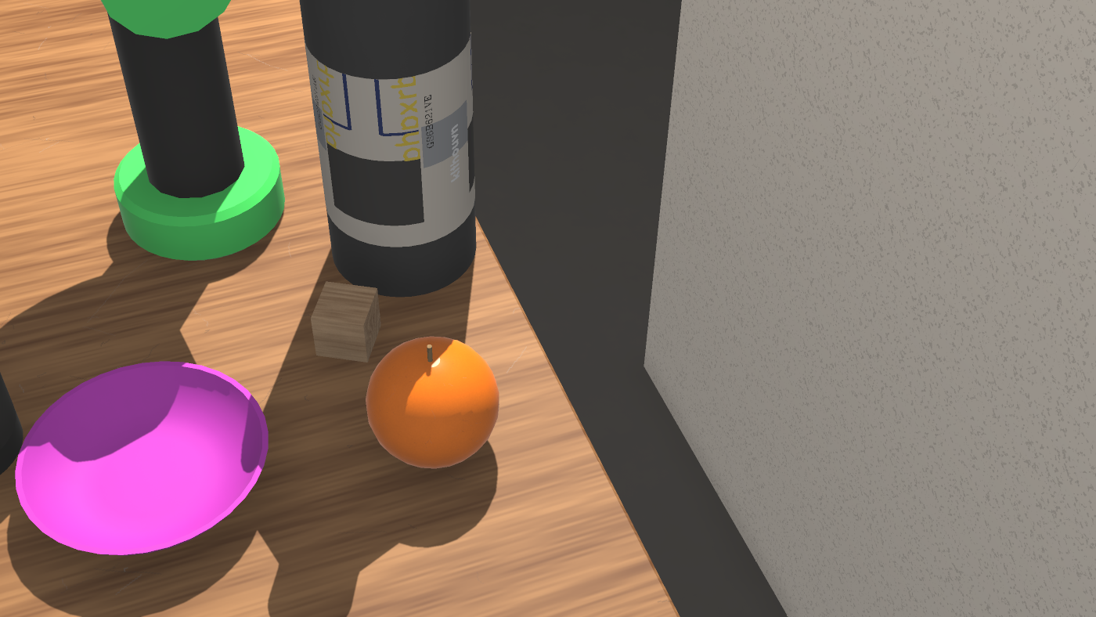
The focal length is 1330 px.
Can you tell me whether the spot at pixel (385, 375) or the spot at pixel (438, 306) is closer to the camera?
the spot at pixel (385, 375)
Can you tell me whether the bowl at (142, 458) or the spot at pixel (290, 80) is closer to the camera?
the bowl at (142, 458)
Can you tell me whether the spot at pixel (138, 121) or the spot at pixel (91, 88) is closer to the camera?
the spot at pixel (138, 121)
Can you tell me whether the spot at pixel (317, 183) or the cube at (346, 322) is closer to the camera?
the cube at (346, 322)
